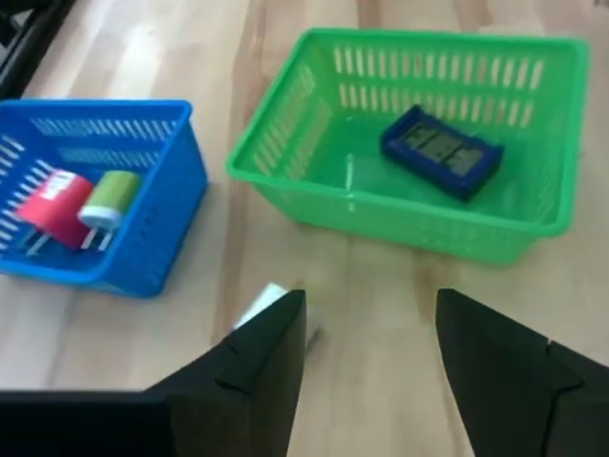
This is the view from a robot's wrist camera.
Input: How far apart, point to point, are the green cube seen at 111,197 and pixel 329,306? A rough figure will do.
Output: 6 in
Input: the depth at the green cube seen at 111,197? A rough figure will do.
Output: 10 in
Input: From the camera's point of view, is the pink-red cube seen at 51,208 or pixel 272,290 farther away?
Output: the pink-red cube seen at 51,208
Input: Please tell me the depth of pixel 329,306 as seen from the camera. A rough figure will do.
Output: 8 in
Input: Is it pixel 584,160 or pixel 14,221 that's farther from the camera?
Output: pixel 14,221
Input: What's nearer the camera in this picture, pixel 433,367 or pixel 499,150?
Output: pixel 433,367
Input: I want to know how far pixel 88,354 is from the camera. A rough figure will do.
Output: 9 in
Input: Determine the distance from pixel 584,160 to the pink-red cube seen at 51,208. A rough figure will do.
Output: 12 in
